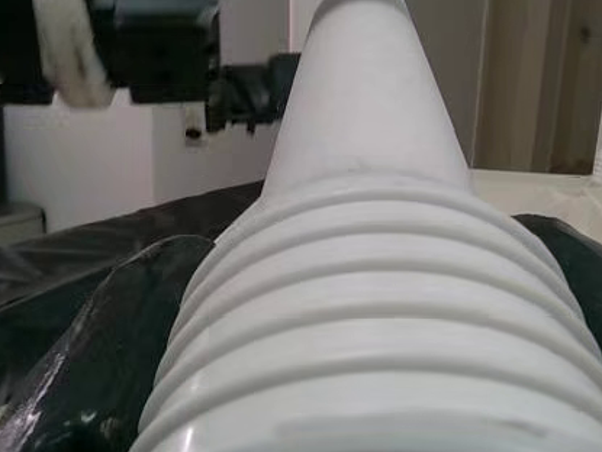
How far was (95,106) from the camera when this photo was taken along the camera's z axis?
182 millimetres

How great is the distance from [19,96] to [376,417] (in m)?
0.173

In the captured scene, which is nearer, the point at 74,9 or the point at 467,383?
the point at 467,383

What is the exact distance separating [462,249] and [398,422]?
19 millimetres

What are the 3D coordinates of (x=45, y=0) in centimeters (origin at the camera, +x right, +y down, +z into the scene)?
(-7.1, -6.3, 16.0)

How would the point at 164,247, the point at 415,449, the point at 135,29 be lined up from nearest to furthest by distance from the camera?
the point at 415,449
the point at 164,247
the point at 135,29

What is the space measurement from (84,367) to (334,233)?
0.030 meters

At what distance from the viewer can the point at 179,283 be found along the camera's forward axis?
0.077 m

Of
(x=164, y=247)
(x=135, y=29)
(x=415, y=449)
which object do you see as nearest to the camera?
(x=415, y=449)

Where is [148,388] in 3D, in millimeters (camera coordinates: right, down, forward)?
(-16, 18, 64)

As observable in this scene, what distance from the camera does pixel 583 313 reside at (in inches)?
2.81

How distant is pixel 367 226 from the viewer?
0.062 m

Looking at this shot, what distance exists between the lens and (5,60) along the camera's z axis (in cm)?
17.2

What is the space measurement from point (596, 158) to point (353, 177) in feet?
2.201

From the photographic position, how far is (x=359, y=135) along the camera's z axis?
84 mm

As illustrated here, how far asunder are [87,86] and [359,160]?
0.124 m

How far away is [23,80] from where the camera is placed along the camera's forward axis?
17.8cm

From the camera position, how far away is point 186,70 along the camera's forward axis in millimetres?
167

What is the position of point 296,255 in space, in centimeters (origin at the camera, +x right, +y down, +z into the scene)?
(0.0, 0.3, 6.2)

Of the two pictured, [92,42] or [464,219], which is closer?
[464,219]

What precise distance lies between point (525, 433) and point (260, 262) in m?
0.031

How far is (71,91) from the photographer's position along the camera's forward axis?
0.176m

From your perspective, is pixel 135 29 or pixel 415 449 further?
pixel 135 29
